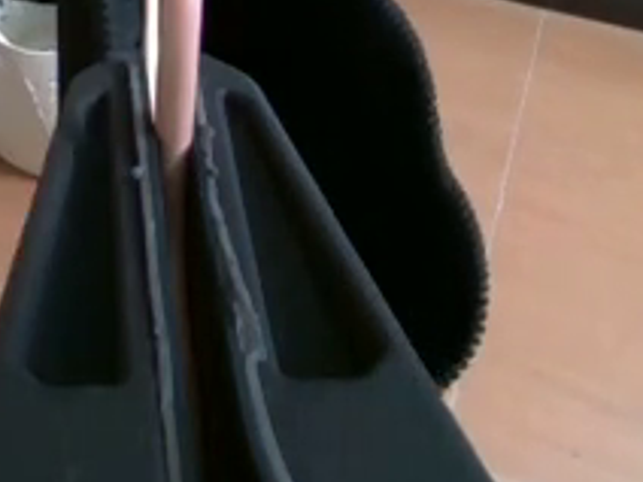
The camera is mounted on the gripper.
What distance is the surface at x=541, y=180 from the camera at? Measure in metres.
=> 1.54
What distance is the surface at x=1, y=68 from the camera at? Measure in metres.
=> 1.22
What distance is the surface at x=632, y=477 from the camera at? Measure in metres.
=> 1.30
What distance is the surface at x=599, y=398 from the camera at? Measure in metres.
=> 1.35
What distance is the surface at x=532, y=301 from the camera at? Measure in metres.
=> 1.42
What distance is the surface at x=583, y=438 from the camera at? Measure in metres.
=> 1.32
